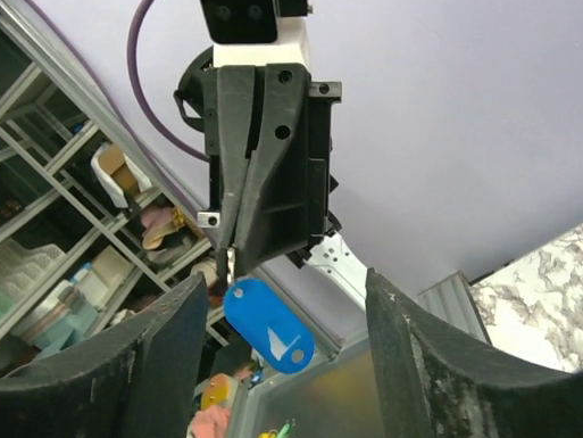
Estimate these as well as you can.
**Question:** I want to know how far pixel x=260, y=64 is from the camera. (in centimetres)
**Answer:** Looks like 26.1 centimetres.

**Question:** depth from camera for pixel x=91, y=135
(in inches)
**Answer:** 92.5 inches.

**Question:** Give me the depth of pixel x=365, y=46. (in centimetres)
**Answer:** Around 67.1 centimetres.

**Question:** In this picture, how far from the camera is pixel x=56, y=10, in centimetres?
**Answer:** Close to 67.0 centimetres.

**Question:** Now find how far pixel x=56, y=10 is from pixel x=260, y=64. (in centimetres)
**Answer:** 57.0 centimetres or so.

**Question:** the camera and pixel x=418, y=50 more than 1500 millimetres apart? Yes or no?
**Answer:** no

